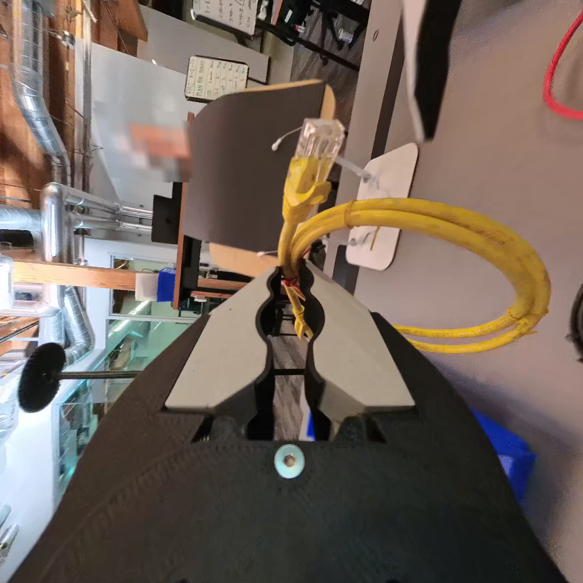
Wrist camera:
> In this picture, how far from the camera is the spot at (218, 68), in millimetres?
approx. 1345 millimetres
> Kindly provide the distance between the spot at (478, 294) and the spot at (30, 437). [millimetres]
approx. 3998 millimetres
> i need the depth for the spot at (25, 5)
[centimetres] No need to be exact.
approx. 211 centimetres
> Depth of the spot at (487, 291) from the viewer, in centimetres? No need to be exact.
approx. 29 centimetres
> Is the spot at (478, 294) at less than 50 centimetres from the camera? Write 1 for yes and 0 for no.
1
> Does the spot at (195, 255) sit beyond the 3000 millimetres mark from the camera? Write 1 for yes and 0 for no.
0
